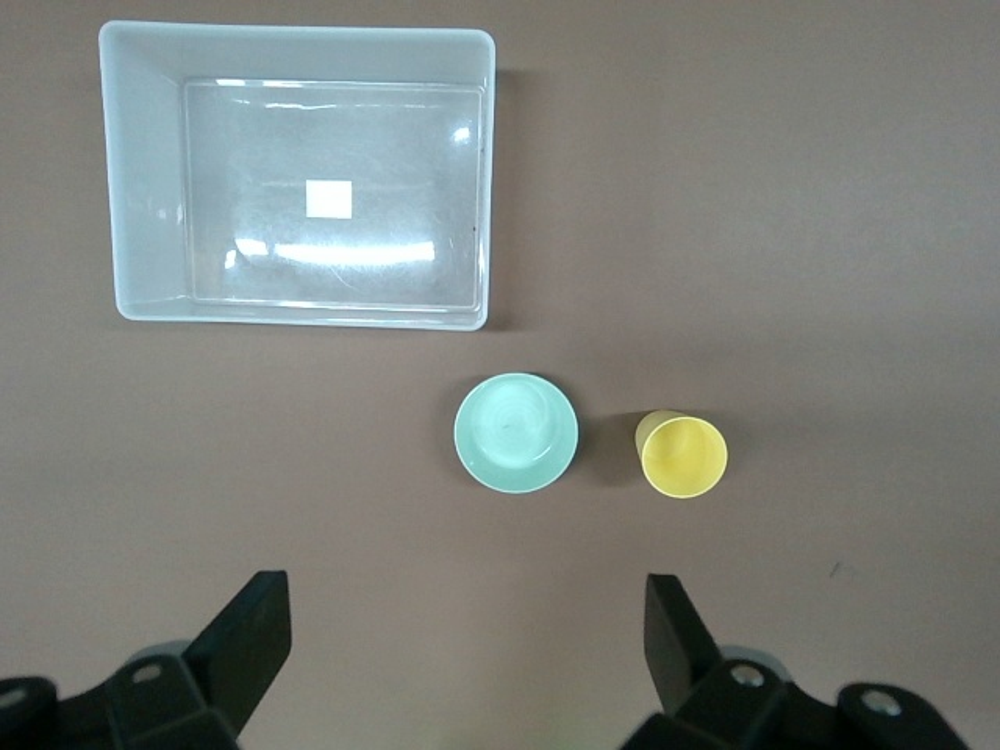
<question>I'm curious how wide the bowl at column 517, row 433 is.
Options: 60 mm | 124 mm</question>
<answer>124 mm</answer>
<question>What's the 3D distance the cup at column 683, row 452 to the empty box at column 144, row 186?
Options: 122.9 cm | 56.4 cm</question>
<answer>56.4 cm</answer>
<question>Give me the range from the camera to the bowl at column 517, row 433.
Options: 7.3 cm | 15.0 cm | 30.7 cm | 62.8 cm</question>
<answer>62.8 cm</answer>
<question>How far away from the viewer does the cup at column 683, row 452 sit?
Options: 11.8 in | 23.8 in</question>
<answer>23.8 in</answer>
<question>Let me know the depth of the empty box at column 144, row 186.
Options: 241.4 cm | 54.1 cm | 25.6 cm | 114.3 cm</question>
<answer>54.1 cm</answer>
